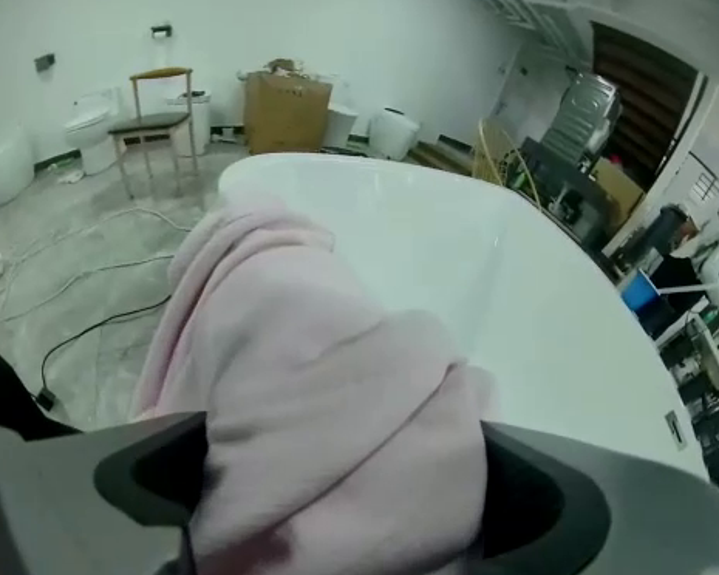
- Give the 3D distance separating the spot at 361,121 and the spot at 511,263.
- 2.82 m.
- Tell me the distance from the viewpoint to the spot at 328,139.
- 2.05 m.
- How far does the camera sit from the spot at 280,107?
- 1.47 m.
- What's the distance between the spot at 280,107 and the spot at 328,139?
- 0.65 m.
